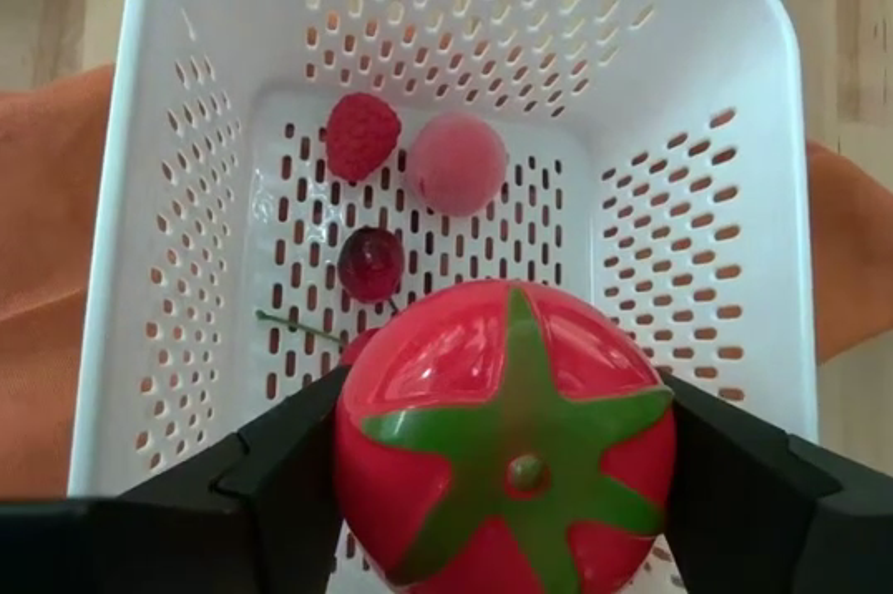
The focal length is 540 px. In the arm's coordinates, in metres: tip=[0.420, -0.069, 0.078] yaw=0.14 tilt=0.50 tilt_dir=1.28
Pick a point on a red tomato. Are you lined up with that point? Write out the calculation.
Red tomato: at (500, 437)
Spot straight below the gripper: (504, 393)
Offset right in the image ~ -0.012 m
Offset up in the image ~ -0.003 m
Image right, in the arm's axes = (cos(yaw), sin(yaw)) = (cos(0.14), sin(0.14)) = (0.990, 0.140)
Image up, in the arm's axes = (-sin(yaw), cos(yaw)) = (-0.140, 0.990)
Move = offset right * image right + offset up * image up = -0.012 * (0.990, 0.140) + (-0.003) * (-0.140, 0.990) = (-0.011, -0.005) m
New position = tip + move = (0.420, -0.069) + (-0.011, -0.005) = (0.409, -0.074) m
Distance to move = sqrt((-0.011)**2 + (-0.005)**2) = 0.012 m
Lined up (within 0.02 m)? 0.012 < 0.02, so yes
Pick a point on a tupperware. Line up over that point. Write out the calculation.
Tupperware: at (185, 246)
Spot straight below the gripper: (504, 393)
Offset right in the image ~ -0.068 m
Offset up in the image ~ 0.032 m
Image right, in the arm's axes = (cos(yaw), sin(yaw)) = (cos(0.14), sin(0.14)) = (0.990, 0.140)
Image up, in the arm's axes = (-sin(yaw), cos(yaw)) = (-0.140, 0.990)
Move = offset right * image right + offset up * image up = -0.068 * (0.990, 0.140) + 0.032 * (-0.140, 0.990) = (-0.072, 0.022) m
New position = tip + move = (0.420, -0.069) + (-0.072, 0.022) = (0.348, -0.047) m
Distance to move = sqrt((-0.072)**2 + 0.022**2) = 0.075 m
Already lined up (within 0.02 m)? 0.075 >= 0.02, so no
